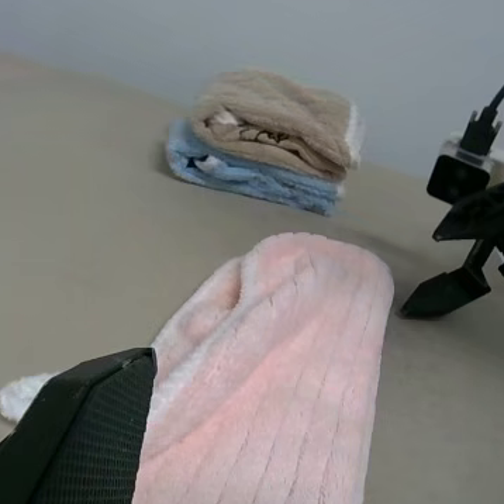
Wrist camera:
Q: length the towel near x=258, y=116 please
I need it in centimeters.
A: 13.6 centimeters.
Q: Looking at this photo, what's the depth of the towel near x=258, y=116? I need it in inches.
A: 16.9 inches.
